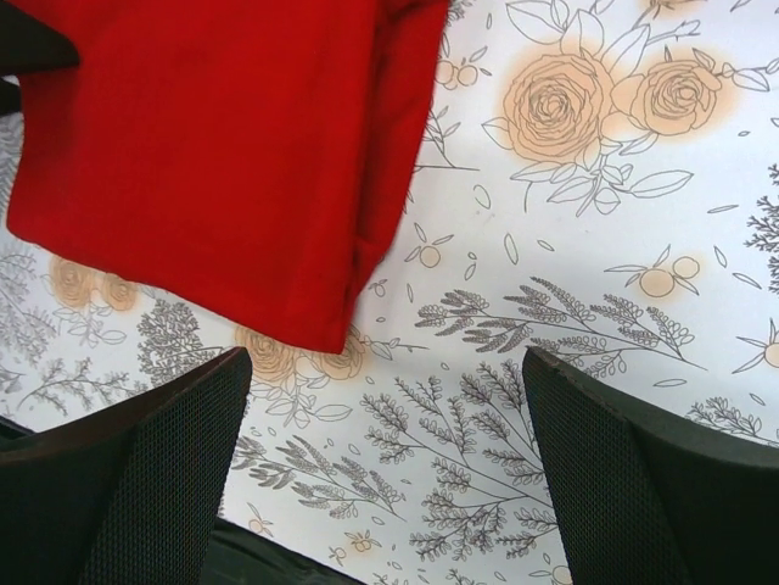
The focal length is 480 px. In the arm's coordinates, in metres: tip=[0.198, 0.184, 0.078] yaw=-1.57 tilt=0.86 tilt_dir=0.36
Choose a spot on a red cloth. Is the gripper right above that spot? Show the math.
Red cloth: pixel (220, 159)
Where the gripper would land: (444, 329)
Offset right in the image: about -0.107 m
Offset up in the image: about 0.078 m
Image right, in the arm's axes = (cos(yaw), sin(yaw)) = (cos(-1.57), sin(-1.57)) = (0.001, -1.000)
Image up, in the arm's axes = (-sin(yaw), cos(yaw)) = (1.000, 0.001)
Move = offset right * image right + offset up * image up = -0.107 * (0.001, -1.000) + 0.078 * (1.000, 0.001) = (0.078, 0.107) m
Goal = tip + move = (0.198, 0.184) + (0.078, 0.107) = (0.276, 0.291) m
Distance to move = sqrt(0.078^2 + 0.107^2) = 0.132 m
Lined up (within 0.02 m)? 0.132 >= 0.02, so no
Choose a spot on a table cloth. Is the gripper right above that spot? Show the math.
Table cloth: pixel (590, 219)
Where the gripper would land: (444, 329)
Offset right in the image: about 0.058 m
Offset up in the image: about 0.046 m
Image right, in the arm's axes = (cos(yaw), sin(yaw)) = (cos(-1.57), sin(-1.57)) = (0.001, -1.000)
Image up, in the arm's axes = (-sin(yaw), cos(yaw)) = (1.000, 0.001)
Move = offset right * image right + offset up * image up = 0.058 * (0.001, -1.000) + 0.046 * (1.000, 0.001) = (0.046, -0.058) m
Goal = tip + move = (0.198, 0.184) + (0.046, -0.058) = (0.244, 0.126) m
Distance to move = sqrt(0.046^2 + (-0.058)^2) = 0.074 m
Lined up (within 0.02 m)? 0.074 >= 0.02, so no
